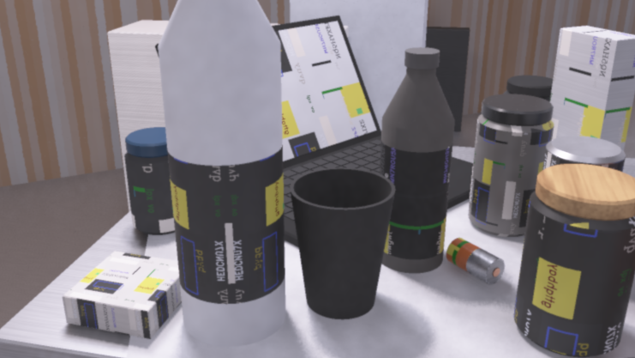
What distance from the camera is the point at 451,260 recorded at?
2.034 ft

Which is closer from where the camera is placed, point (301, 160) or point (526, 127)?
point (526, 127)

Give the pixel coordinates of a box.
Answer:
[126, 295]

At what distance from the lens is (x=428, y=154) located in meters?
0.566

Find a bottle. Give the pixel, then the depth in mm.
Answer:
[417,166], 570 mm

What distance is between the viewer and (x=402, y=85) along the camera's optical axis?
1.873 feet

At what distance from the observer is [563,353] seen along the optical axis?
495 millimetres

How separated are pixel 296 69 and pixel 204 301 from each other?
0.456 metres

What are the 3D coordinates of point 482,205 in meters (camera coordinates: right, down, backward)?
(0.174, 0.028, -0.677)

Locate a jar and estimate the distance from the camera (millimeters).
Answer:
[508, 161], 645 millimeters

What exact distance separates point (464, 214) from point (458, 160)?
0.465 ft

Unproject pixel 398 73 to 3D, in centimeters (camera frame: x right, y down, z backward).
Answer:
(28.1, -36.4, -220.7)

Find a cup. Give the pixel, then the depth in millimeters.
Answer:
[341,237], 502 millimeters

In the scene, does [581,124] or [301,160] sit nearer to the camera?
[581,124]

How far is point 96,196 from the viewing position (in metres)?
2.807

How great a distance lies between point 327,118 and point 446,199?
0.326m

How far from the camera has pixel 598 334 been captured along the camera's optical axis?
0.486 meters

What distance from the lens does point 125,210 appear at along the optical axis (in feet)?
8.760

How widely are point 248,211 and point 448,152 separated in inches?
8.16

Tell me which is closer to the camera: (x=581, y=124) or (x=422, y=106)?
(x=422, y=106)

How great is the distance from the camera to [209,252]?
47.6cm
